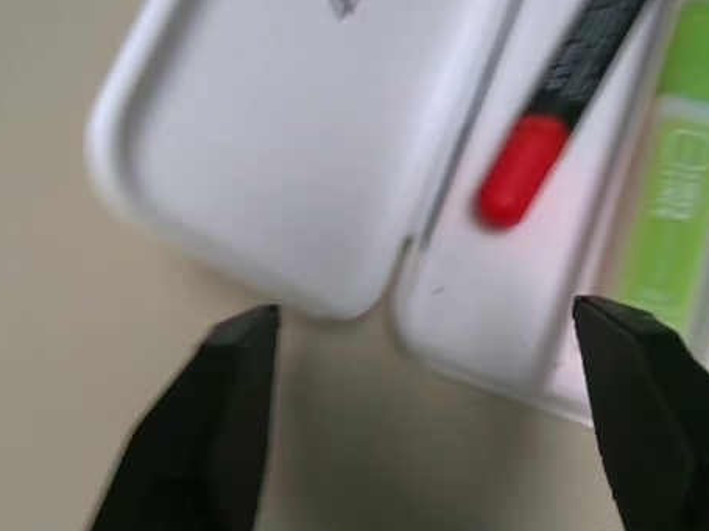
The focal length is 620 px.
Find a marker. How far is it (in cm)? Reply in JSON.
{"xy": [566, 87], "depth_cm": 18.0}
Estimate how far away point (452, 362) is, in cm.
17.3
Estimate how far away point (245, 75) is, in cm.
13.9
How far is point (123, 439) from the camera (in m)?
0.182
